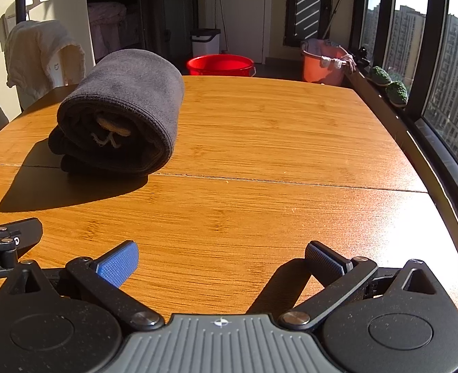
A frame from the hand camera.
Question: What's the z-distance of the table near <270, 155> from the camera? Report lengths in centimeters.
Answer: Close to 23.4 cm.

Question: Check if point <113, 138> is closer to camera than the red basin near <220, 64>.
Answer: yes

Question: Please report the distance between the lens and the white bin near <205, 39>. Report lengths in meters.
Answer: Approximately 1.732 m.

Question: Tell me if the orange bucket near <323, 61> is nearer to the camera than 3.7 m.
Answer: yes

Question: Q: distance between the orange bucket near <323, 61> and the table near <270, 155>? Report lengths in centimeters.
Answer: 176.0 cm or so.

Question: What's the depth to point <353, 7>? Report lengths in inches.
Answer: Depth: 68.6 in.

